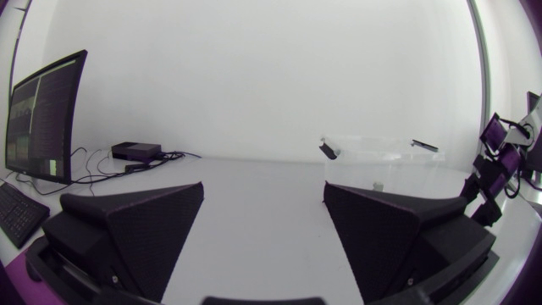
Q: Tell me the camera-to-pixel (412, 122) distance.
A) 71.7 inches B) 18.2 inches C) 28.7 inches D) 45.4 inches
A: C
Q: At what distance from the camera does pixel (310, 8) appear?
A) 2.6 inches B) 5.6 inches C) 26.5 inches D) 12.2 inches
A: C
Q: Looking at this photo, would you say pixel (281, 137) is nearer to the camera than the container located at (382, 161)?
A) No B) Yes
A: A
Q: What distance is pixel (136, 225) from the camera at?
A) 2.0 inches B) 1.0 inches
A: A
